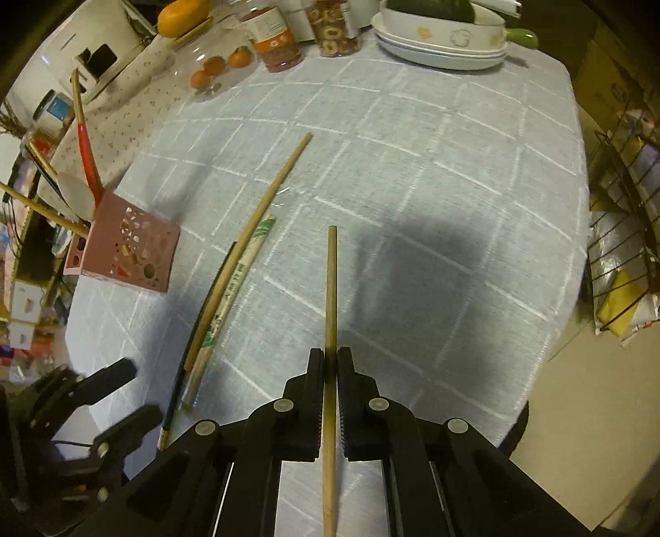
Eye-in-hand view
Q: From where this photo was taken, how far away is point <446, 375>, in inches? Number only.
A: 5.6
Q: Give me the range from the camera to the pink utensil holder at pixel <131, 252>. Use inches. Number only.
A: 6.7
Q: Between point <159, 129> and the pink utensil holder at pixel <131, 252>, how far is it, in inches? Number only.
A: 12.6
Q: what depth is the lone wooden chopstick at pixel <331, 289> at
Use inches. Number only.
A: 5.5
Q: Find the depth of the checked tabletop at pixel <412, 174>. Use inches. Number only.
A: 6.8
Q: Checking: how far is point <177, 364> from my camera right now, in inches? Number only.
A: 7.8
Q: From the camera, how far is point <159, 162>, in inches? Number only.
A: 10.8
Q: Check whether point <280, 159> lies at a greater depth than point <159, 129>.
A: no
